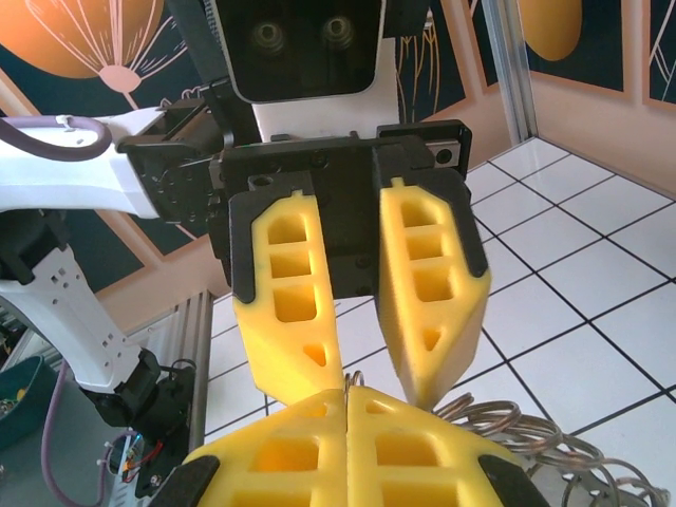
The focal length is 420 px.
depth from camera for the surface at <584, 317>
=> The camera is separated from the surface at <584, 317> by 0.468 meters.
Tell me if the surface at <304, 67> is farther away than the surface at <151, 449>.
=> Nope.
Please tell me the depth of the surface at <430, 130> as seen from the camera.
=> In camera coordinates, the surface at <430, 130> has a depth of 0.158 meters.
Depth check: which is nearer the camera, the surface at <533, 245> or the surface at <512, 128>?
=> Comparing the surface at <533, 245> with the surface at <512, 128>, the nearer to the camera is the surface at <533, 245>.
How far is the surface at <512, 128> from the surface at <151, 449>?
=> The distance from the surface at <512, 128> to the surface at <151, 449> is 0.842 meters.
